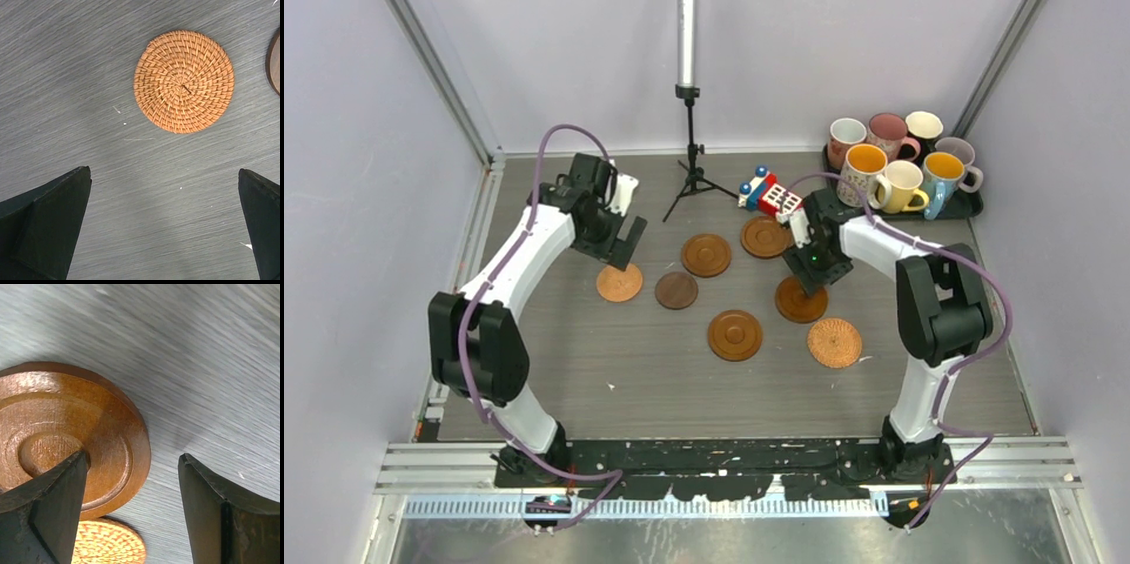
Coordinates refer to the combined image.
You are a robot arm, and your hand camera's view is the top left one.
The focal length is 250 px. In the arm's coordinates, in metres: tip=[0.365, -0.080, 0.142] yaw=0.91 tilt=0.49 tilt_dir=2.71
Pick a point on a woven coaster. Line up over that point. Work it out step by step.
Woven coaster: pixel (183, 81)
Spot straight below the gripper: (179, 114)
Gap right in the picture ≈ 0.004 m
Gap up in the picture ≈ 0.034 m
Picture right, in the arm's axes = (cos(yaw), sin(yaw)) = (cos(0.91), sin(0.91)) = (0.614, 0.790)
Picture up, in the arm's axes = (-sin(yaw), cos(yaw)) = (-0.790, 0.614)
Move = gap right · picture right + gap up · picture up = 0.004 · (0.614, 0.790) + 0.034 · (-0.790, 0.614) = (-0.024, 0.024) m
Target = tip + move = (0.365, -0.080) + (-0.024, 0.024) = (0.341, -0.056) m
Length of the move = √((-0.024)² + 0.024²) = 0.034 m
Lined up to begin with (within 0.02 m)? 0.034 ≥ 0.02, so no
